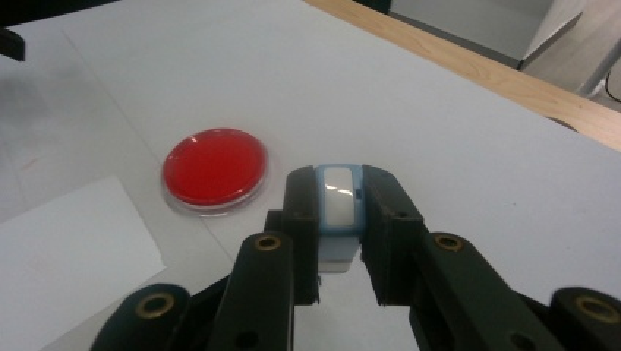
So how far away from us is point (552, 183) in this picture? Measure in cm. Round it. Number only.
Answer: 24
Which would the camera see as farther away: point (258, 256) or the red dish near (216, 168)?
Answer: red dish near (216, 168)
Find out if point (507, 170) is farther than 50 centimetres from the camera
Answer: nope
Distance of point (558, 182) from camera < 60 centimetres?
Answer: yep
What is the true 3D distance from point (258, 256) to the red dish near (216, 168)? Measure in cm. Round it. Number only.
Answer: 18
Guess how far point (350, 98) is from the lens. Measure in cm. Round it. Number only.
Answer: 31
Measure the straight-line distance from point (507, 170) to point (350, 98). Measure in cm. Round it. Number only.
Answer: 15
